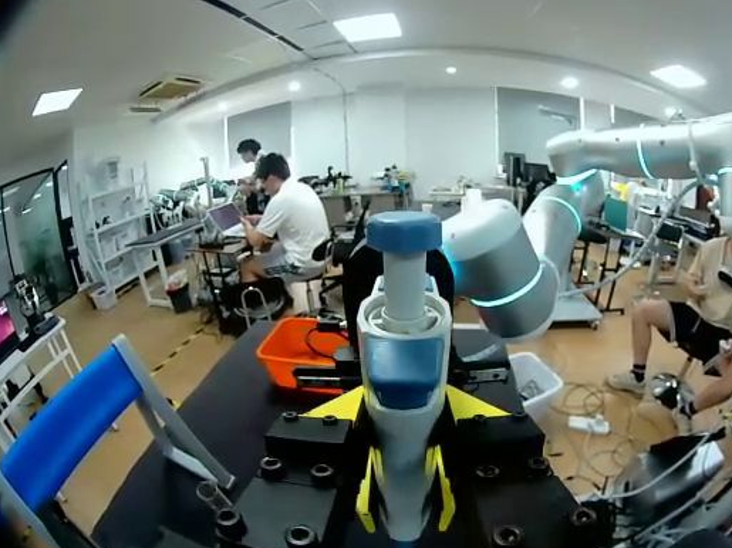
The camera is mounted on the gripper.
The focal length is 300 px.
Estimate how far from the lens the pipette @ [402, 348] is. In metres, please.
0.08
Which is closer to where the photo was taken from, the spot at [395, 148] or the spot at [481, 26]?
spot at [481, 26]
Give me the range from the camera to the spot at [280, 254]. In metres, please.
2.06
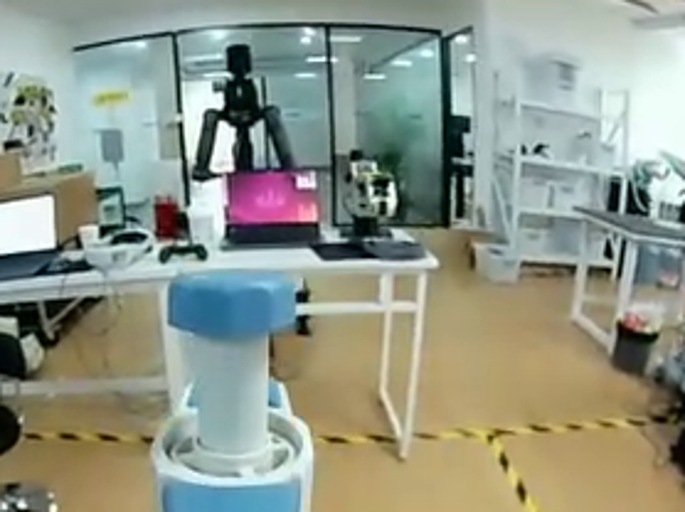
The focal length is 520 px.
Estimate how far from the lens the spot at [417, 459] is. In metres, please.
1.82
Which is closer to where the photo was taken from, the spot at [35, 129] or the spot at [70, 200]?
spot at [70, 200]
Give me the range from the camera to the spot at [508, 336]. In metres, please.
3.00
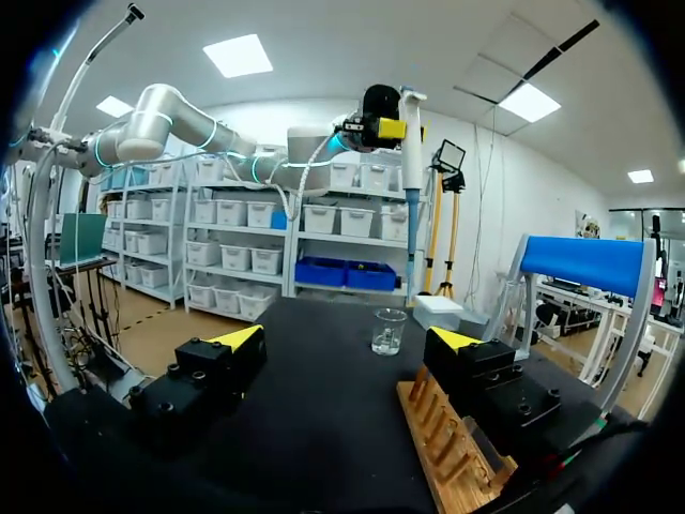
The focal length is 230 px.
Estimate how far from the lens the spot at [366, 276] is. In metres, please.
1.83
Which is closer to where the photo was taken from, the spot at [276, 390] or the spot at [492, 89]?
spot at [276, 390]
Give me the range from the camera to the spot at [309, 333]. In metres, please.
0.49
